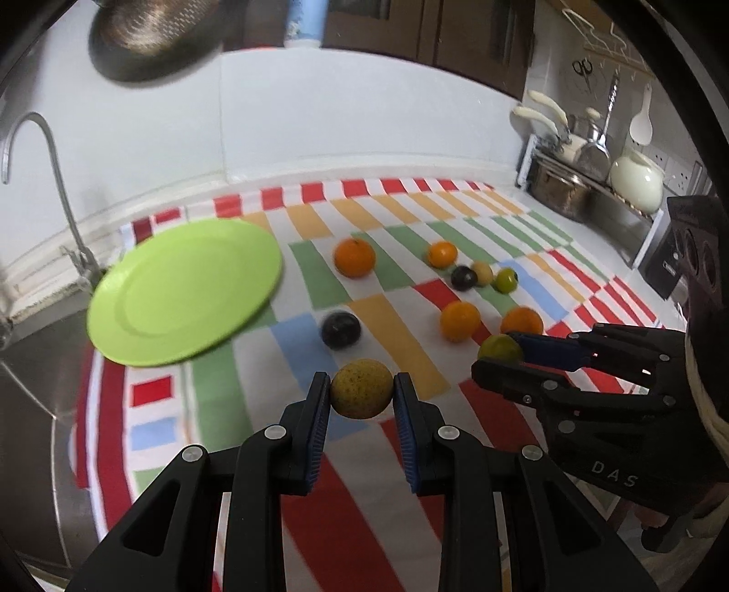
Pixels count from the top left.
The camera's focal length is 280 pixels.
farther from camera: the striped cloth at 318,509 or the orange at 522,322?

The orange is further.

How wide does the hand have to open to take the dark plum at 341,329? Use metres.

Somewhere near 0.029 metres.

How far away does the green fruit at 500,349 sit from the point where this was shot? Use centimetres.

I'd estimate 15.0 centimetres.

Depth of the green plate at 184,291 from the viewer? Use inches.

9.3 inches, roughly.

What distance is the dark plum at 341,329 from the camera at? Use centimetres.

The depth is 19.8 centimetres.

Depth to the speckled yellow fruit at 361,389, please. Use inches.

4.3 inches, roughly.

